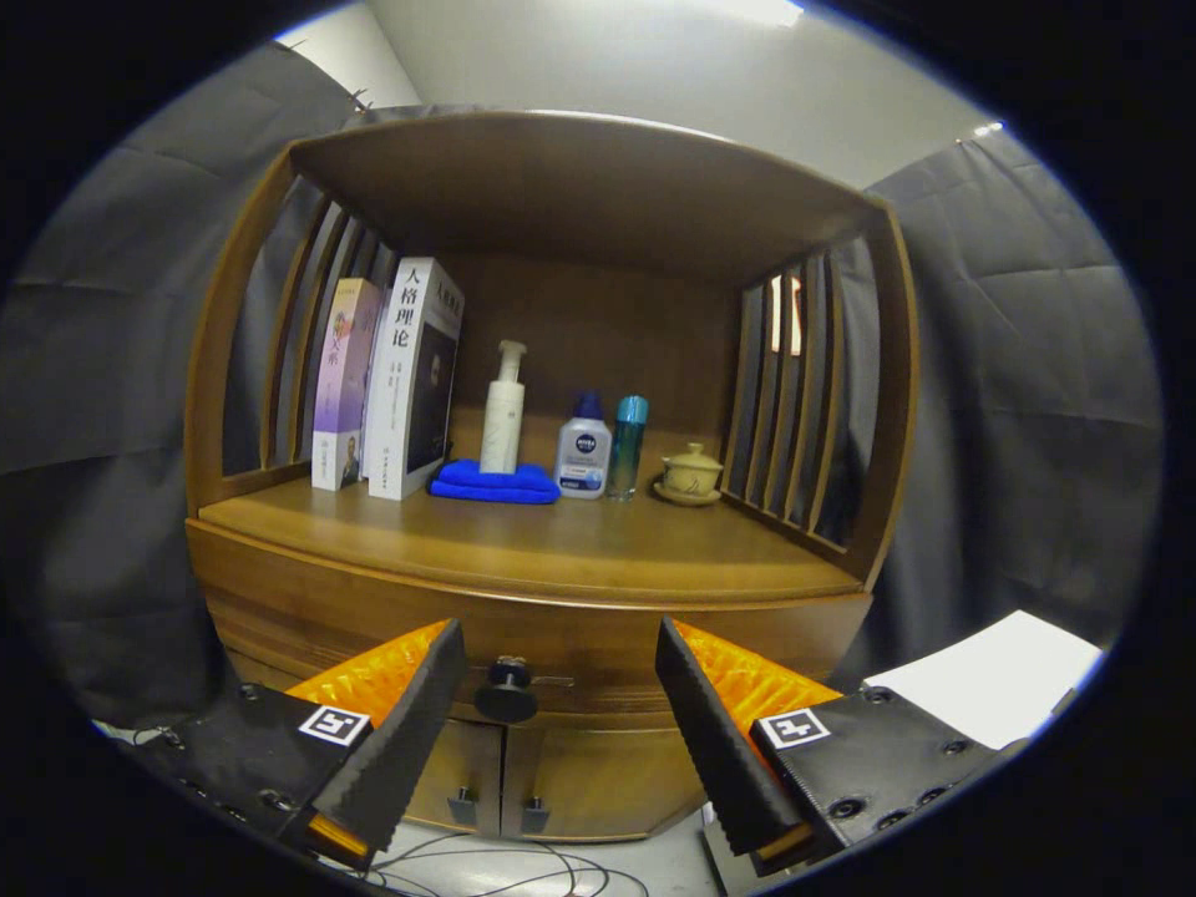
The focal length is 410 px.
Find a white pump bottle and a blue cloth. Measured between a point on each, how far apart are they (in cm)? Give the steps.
White pump bottle: pixel (506, 390), depth ≈ 46.1 cm
Blue cloth: pixel (522, 487), depth ≈ 42.1 cm
Difference in the image plane ≈ 12.8 cm
Depth difference = 46.1 - 42.1 = 4.0 cm
Straight-line distance = √(difference in the image plane² + depth difference²) = √(12.8² + 4.0²) = 13.4 cm
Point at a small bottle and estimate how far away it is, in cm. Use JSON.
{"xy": [633, 406], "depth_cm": 47.9}
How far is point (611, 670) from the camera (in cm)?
22.9
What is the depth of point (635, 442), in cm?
49.2
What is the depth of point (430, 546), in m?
0.266
